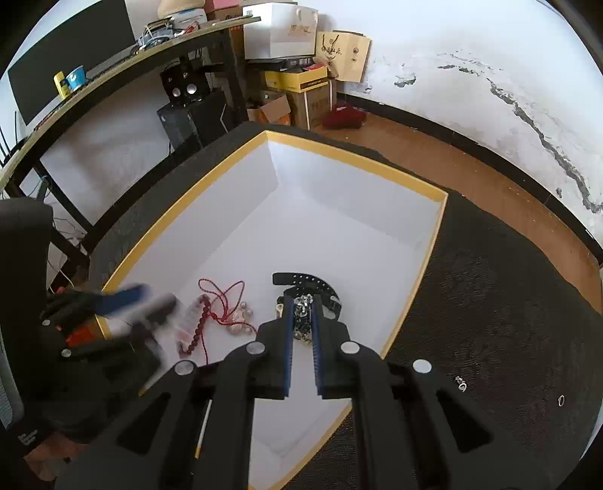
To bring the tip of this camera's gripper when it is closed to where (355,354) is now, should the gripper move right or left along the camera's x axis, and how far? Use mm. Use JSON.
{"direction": "right", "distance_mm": 18}

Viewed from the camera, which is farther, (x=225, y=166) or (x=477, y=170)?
(x=477, y=170)

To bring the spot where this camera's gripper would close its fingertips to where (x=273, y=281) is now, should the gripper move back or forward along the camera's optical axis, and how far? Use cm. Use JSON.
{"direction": "forward", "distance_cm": 13.0}

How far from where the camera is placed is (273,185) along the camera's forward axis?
1.147 ft

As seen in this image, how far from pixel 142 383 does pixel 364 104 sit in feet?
5.677

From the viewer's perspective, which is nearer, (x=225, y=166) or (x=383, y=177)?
(x=383, y=177)

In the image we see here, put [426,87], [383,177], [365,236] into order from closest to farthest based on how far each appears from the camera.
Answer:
[383,177] → [365,236] → [426,87]

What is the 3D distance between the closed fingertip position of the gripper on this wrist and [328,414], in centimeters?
14.7

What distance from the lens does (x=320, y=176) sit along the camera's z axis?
0.941 feet

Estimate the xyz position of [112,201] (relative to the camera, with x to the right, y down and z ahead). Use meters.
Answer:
(-1.088, -0.257, 0.966)

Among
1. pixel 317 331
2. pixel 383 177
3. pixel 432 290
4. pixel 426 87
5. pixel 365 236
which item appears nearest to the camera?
pixel 317 331

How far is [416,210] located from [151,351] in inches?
10.48

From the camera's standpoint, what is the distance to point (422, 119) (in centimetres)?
115.7

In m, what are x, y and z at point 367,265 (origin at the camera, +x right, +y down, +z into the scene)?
(0.079, 0.023, 0.274)

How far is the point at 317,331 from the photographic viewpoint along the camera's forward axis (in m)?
0.093

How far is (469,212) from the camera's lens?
0.313 metres

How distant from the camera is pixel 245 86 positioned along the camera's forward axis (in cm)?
114.7

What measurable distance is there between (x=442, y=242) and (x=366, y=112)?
1469mm

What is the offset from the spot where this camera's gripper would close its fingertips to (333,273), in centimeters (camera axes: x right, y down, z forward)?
(3.5, -0.4, 14.4)

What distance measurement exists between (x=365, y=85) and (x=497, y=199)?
109.5 cm

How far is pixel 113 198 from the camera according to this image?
96.3 centimetres

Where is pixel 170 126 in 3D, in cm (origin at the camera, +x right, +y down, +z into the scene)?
(-67.0, -60.8, 90.8)

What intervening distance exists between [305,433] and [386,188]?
0.899ft

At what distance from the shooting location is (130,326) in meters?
0.110

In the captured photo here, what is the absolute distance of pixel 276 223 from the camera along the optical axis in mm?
322

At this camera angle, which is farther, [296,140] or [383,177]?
[296,140]

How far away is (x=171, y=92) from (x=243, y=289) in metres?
1.047
